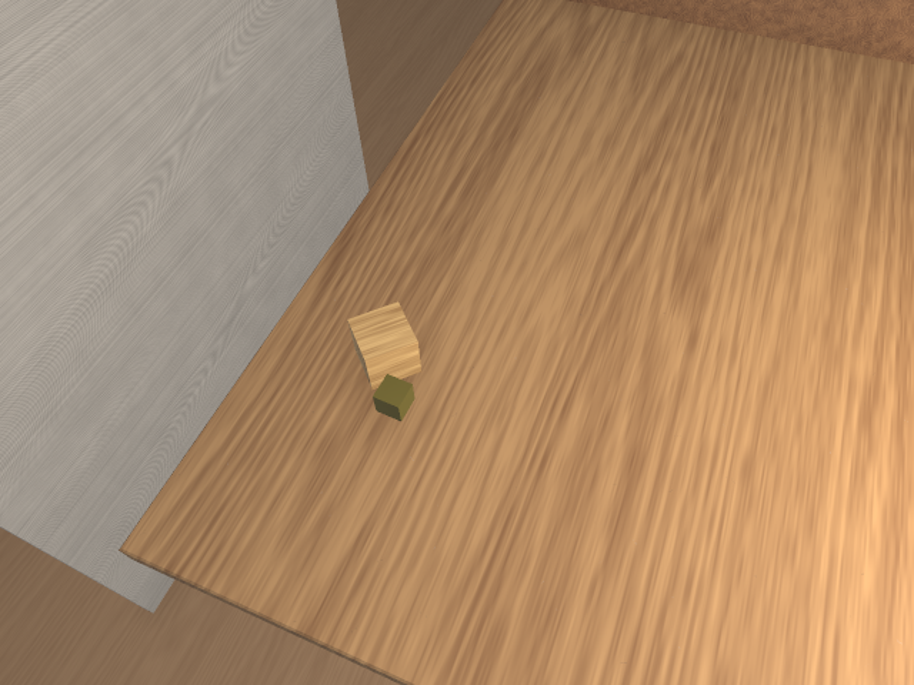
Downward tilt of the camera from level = 55 degrees
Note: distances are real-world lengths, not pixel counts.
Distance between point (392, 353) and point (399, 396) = 4.0 cm
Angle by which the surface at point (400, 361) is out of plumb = 0 degrees
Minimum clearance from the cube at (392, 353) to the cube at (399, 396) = 0.6 cm
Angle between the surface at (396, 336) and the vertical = 90 degrees
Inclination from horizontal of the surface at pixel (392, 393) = 0 degrees
